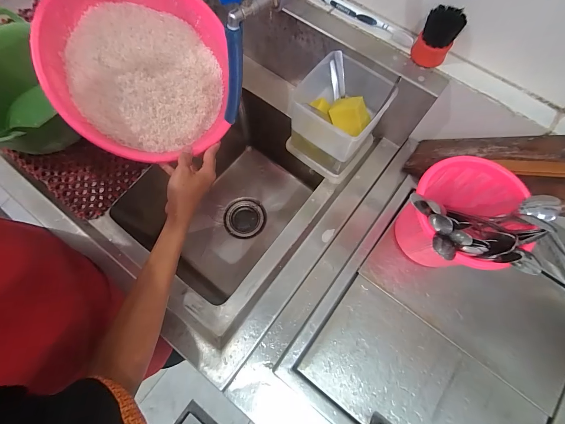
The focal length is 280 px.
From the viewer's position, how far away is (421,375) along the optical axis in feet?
1.468

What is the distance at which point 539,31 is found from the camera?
0.389 meters

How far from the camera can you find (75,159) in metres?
0.582

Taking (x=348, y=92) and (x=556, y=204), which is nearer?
(x=556, y=204)

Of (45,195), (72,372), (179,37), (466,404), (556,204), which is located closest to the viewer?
(72,372)

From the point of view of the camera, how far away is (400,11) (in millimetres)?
467

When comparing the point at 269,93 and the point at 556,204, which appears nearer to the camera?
the point at 556,204

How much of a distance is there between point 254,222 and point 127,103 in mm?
437

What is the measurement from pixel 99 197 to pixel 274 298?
398mm

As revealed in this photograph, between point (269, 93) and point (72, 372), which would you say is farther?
point (269, 93)

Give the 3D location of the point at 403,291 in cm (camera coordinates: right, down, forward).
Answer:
(20.8, 13.7, 48.3)

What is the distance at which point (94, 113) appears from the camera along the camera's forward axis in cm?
45.3

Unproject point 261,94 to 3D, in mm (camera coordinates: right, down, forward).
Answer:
(-46, -262, 626)

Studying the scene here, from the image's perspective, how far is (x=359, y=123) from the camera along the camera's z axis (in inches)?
19.14

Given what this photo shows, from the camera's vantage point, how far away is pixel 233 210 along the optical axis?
819mm

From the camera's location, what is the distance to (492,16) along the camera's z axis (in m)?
0.406

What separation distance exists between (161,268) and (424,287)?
1.394 ft

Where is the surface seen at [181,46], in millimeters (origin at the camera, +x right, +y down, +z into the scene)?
(-182, -297, 505)

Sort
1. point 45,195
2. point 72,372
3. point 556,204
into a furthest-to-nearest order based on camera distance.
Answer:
point 45,195
point 556,204
point 72,372

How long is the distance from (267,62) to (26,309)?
0.612 metres

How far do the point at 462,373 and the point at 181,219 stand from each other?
50.3 centimetres

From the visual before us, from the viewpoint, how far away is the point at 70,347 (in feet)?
0.926

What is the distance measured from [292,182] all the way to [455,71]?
47.7 cm
